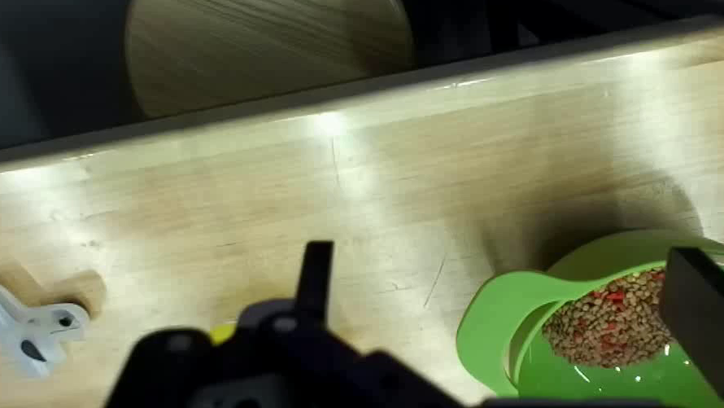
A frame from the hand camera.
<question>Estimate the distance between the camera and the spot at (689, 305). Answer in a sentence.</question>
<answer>From the viewpoint of this photo, the spot at (689, 305) is 0.143 m away.</answer>
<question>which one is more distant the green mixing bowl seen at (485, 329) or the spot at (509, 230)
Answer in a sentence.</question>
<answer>Measured from the camera, the farther of the green mixing bowl seen at (485, 329) and the spot at (509, 230) is the spot at (509, 230).</answer>
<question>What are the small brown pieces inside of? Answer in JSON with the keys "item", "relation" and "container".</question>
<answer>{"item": "small brown pieces", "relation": "in", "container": "green bowl"}</answer>
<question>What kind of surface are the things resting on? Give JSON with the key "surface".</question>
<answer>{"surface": "light wooden tabletop"}</answer>
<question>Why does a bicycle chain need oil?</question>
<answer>Oil reduces friction and helps keep the chain from wearing out and rusting.</answer>
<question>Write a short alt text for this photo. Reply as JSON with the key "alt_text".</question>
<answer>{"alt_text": "View from above of a table, with a dark gripper in the foreground and a container at the right"}</answer>
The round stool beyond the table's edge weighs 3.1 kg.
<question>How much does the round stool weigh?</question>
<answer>3.1 kg</answer>
